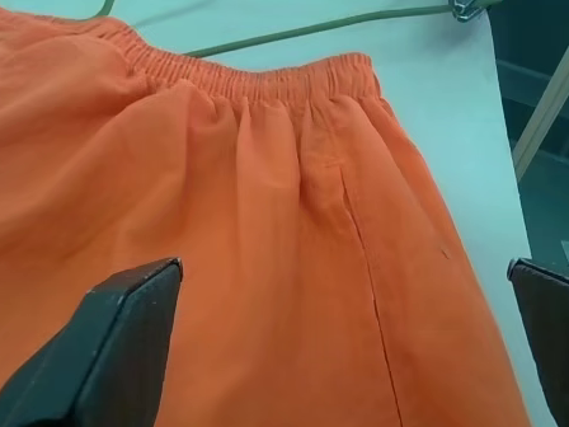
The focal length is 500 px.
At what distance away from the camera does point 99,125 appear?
22.0cm

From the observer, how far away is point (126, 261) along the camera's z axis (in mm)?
171

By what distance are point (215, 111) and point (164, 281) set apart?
14.6 centimetres

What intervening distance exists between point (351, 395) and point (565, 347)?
0.260 ft

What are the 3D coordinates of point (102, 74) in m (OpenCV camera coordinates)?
(-0.081, -0.062, 0.230)

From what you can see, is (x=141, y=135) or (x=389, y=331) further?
(x=141, y=135)

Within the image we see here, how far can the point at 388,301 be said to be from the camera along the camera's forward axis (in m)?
0.162

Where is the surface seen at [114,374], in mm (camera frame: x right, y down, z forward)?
(-23, 22, 68)

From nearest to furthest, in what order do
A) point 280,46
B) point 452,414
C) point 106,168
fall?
point 452,414 < point 106,168 < point 280,46

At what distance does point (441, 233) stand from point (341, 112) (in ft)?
0.249

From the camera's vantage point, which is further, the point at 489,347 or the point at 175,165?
the point at 175,165

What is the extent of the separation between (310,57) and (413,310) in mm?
182

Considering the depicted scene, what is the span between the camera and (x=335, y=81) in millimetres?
240

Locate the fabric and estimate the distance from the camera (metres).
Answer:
(247, 262), 0.171 metres

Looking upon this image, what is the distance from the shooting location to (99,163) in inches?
7.60

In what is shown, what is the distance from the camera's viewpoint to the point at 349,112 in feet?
0.731

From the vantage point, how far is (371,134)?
0.211m

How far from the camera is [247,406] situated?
0.141 meters
